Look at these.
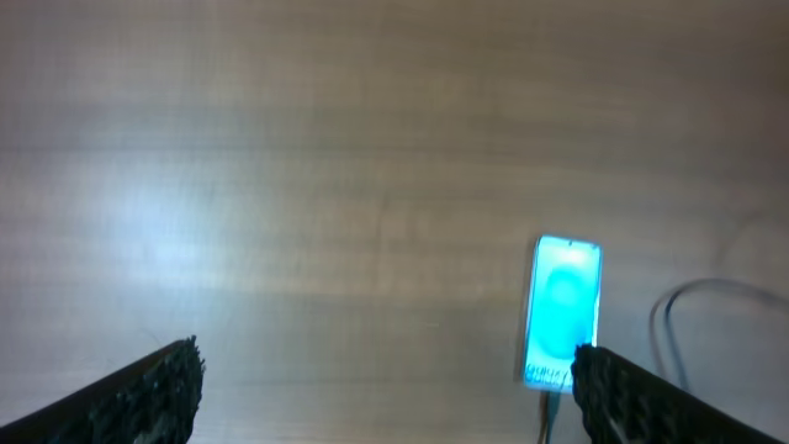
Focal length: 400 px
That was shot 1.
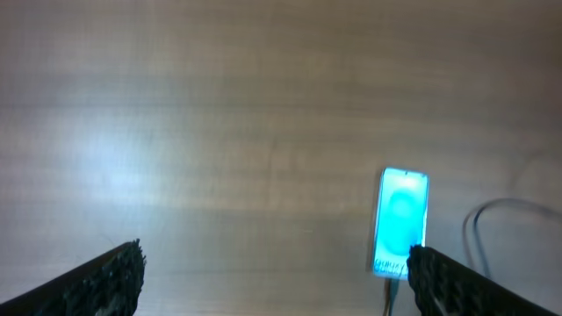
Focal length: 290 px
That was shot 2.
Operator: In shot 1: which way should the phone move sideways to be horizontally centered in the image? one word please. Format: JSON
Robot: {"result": "left"}
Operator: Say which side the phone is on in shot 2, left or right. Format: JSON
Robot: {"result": "right"}
